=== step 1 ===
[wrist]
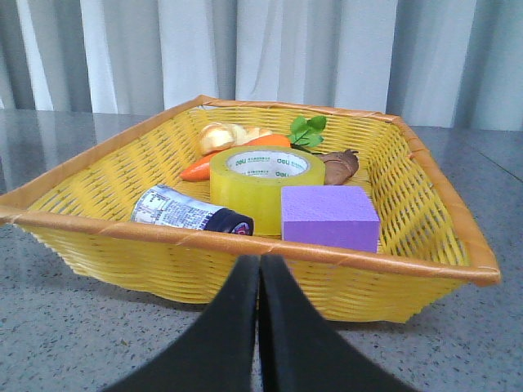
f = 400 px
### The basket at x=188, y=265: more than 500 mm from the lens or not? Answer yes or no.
No

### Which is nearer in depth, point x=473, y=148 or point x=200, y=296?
Point x=200, y=296

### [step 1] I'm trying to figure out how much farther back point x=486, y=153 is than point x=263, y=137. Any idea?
123 mm

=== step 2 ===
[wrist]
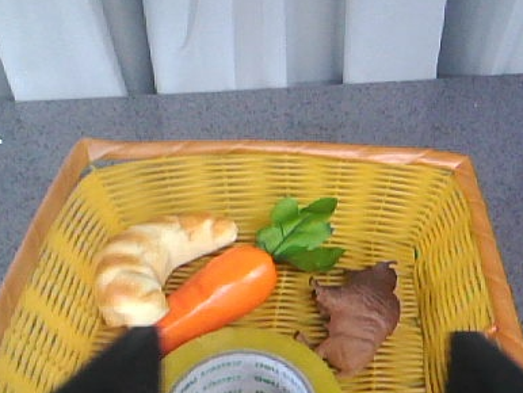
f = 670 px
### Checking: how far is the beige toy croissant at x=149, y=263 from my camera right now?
421 mm

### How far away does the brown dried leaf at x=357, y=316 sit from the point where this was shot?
413 mm

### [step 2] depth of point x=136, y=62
649 mm

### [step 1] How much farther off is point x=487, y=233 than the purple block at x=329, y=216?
130 mm

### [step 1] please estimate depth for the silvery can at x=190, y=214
280 mm

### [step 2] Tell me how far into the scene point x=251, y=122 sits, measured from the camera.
617 mm

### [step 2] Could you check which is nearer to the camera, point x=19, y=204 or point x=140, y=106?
Point x=19, y=204

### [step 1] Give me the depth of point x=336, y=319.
260 mm

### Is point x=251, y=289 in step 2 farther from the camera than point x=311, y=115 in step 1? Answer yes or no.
No

